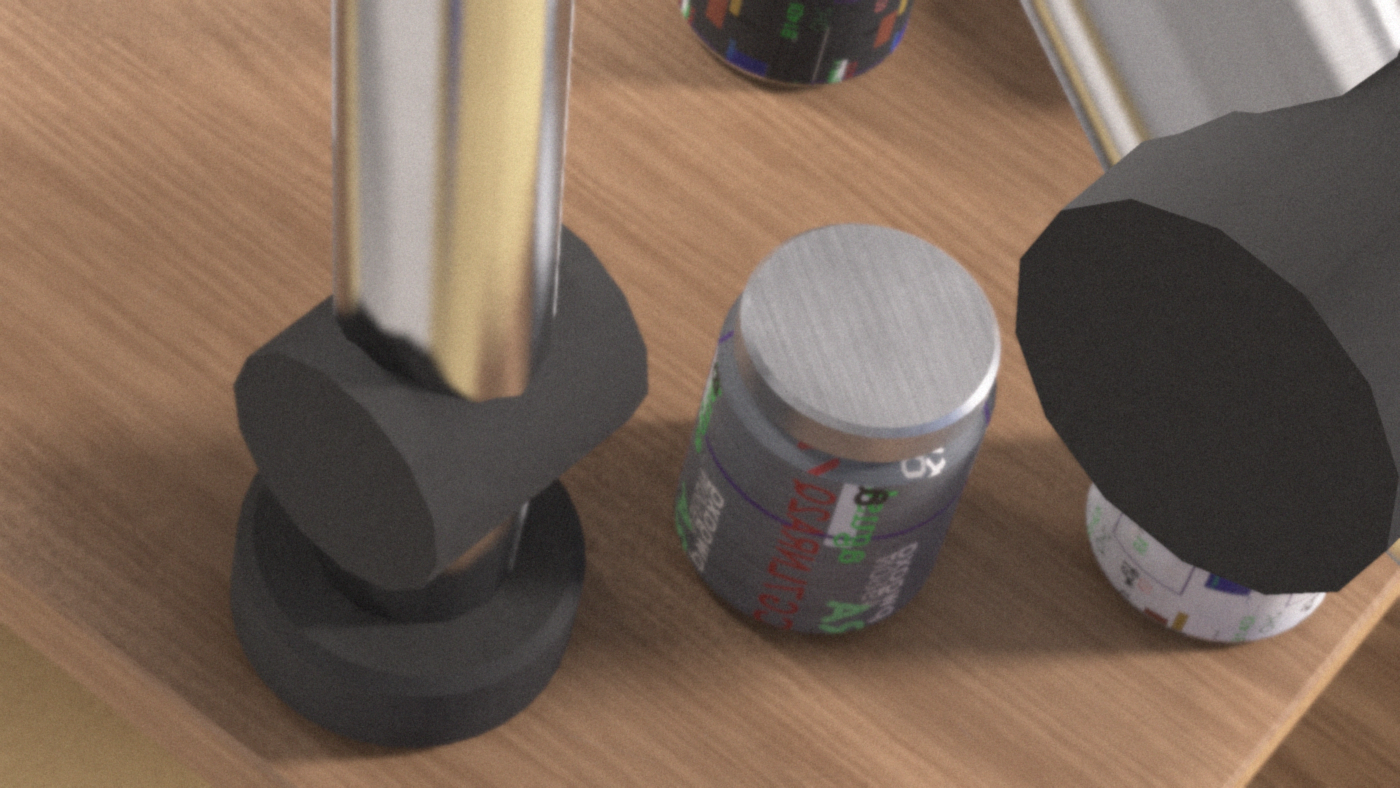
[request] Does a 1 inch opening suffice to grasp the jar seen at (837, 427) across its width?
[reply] Nope
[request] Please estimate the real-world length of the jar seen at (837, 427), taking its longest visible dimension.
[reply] Judging from the image, the jar seen at (837, 427) is about 5 inches long.
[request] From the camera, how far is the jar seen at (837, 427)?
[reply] Measured from the camera, the jar seen at (837, 427) is 41 inches away.
